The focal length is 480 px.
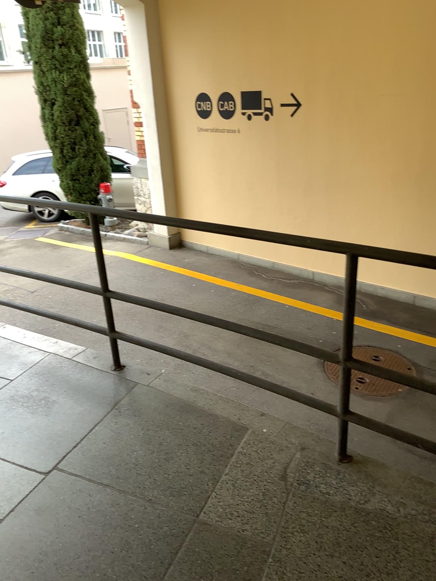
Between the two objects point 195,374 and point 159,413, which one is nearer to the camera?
point 159,413

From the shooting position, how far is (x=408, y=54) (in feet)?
15.0

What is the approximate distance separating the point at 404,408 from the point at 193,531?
2.32 m

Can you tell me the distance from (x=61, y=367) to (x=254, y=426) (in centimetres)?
122

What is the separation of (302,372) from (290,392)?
7.60 feet

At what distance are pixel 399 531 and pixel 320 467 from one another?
1.21ft

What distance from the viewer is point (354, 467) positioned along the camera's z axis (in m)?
1.94

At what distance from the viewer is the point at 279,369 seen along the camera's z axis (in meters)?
4.24

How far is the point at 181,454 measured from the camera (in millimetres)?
2074

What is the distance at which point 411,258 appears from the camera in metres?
1.51

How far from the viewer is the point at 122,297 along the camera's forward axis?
8.07ft

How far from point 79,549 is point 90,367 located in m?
1.19

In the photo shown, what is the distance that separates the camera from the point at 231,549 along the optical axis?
1645 millimetres

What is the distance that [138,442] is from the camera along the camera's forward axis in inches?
84.7

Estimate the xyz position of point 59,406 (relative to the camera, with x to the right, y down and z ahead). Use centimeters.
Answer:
(-80, 62, 243)

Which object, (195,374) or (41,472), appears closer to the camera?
(41,472)

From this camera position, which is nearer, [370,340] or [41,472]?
[41,472]

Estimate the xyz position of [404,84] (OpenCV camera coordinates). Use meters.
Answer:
(1.87, -2.00, 4.80)

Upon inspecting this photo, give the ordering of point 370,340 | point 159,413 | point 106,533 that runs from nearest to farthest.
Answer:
point 106,533, point 159,413, point 370,340

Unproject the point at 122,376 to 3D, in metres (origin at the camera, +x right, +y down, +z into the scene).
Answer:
(-0.52, 0.51, 2.66)

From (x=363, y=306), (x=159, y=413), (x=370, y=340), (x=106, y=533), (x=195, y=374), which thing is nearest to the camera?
(x=106, y=533)

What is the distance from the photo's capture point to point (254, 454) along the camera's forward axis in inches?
80.6

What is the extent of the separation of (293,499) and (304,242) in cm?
98
